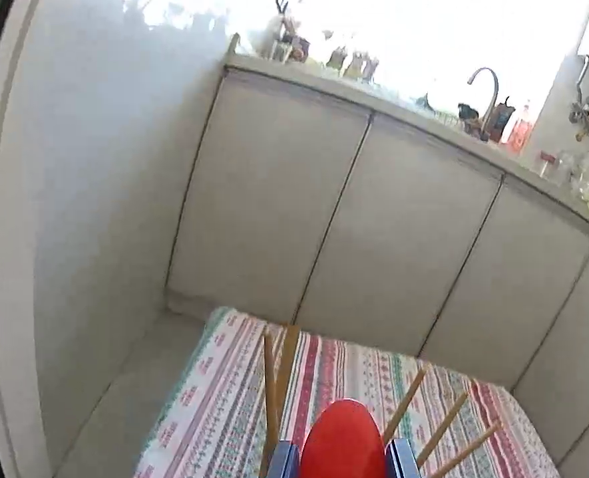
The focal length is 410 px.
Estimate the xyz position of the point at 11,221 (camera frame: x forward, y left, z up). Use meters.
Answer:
(0.217, 0.179, 0.024)

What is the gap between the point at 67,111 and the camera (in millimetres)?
429

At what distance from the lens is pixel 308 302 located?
1.17m

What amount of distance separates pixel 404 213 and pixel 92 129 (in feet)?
2.69

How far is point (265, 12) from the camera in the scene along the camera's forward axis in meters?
1.16

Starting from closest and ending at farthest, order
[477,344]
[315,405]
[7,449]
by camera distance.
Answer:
[7,449] → [315,405] → [477,344]

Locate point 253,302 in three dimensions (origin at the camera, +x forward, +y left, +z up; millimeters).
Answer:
(1186, 119, -184)

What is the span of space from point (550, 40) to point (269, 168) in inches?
59.61

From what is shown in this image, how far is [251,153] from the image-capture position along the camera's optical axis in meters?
1.08

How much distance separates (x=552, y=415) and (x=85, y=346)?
4.118 ft

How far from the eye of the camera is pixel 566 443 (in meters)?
0.86

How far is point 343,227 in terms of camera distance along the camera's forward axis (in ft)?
3.65

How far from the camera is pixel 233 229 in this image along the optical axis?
1.13m

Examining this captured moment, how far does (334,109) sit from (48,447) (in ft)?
3.21

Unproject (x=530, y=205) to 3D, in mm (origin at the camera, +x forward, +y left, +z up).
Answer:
(1059, -674, 134)

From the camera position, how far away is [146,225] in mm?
880

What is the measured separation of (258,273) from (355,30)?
1.10 m

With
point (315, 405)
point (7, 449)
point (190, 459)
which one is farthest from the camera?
point (315, 405)

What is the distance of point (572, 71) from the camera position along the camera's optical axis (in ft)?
4.62

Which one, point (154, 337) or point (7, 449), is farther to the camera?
point (154, 337)

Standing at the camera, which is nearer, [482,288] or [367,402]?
[367,402]

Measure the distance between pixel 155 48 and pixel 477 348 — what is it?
3.922ft

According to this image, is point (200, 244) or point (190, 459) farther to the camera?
point (200, 244)
